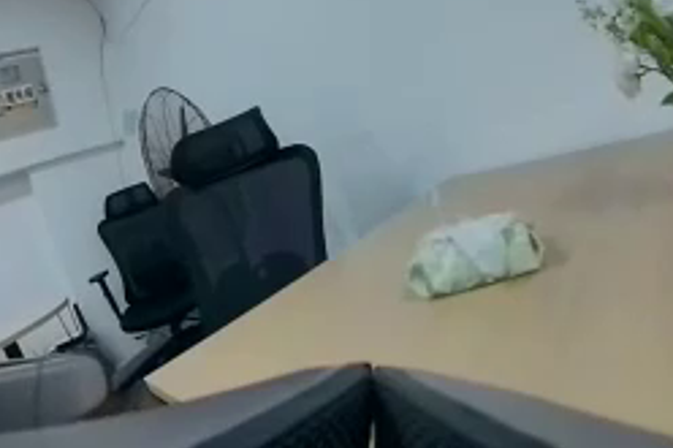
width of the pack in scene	8.2 cm.
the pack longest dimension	16.2 cm.
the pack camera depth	47.0 cm.
